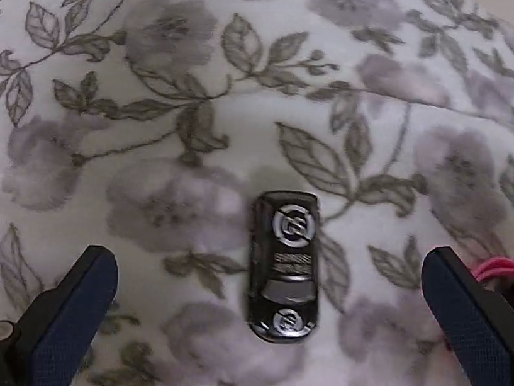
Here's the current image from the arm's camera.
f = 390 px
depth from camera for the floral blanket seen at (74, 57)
22.7 cm
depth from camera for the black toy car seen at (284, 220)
16.9 cm
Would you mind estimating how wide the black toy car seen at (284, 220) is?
2.9 cm
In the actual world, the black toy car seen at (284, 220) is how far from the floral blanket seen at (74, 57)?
17.2 cm
